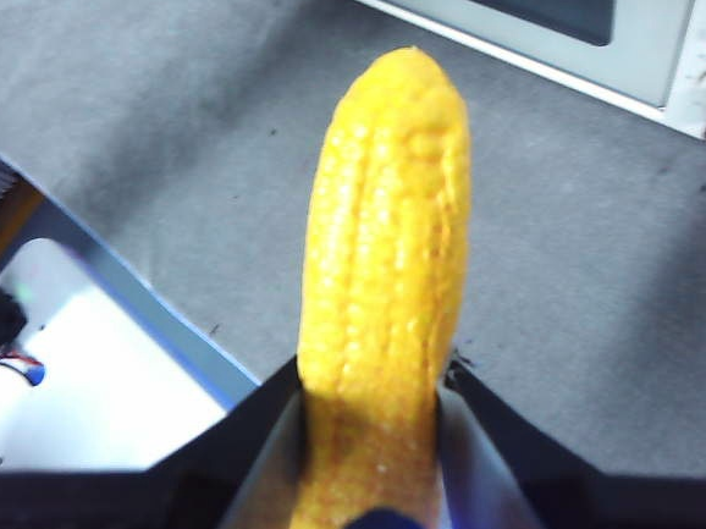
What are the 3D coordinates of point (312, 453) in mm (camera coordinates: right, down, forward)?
(-8, 39, 113)

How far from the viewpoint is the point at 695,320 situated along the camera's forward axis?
302 millimetres

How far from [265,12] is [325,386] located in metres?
0.45

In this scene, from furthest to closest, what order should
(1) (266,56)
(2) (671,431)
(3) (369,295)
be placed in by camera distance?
(1) (266,56)
(2) (671,431)
(3) (369,295)

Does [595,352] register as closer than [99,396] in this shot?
Yes

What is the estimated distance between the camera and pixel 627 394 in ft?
1.00

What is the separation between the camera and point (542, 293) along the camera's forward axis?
0.33 metres

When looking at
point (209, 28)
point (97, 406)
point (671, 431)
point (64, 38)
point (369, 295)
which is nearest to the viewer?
point (369, 295)

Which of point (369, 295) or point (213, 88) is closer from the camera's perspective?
point (369, 295)

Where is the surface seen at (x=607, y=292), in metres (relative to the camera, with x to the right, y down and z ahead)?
(0.151, 0.017, 0.322)

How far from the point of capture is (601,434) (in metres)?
0.30

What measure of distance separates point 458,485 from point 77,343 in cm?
41.6

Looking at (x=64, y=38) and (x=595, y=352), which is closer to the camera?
(x=595, y=352)

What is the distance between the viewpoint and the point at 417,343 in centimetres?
10.6

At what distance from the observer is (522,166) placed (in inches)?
14.21

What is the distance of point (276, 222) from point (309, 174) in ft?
0.15

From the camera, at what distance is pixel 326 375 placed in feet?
0.36

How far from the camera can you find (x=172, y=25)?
0.52 meters

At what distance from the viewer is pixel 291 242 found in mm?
406

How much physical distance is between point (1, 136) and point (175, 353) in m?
0.32

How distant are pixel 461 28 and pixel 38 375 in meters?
0.41

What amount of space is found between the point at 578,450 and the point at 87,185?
0.44 m

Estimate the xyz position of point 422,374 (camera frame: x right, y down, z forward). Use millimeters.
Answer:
(14, 22, 108)
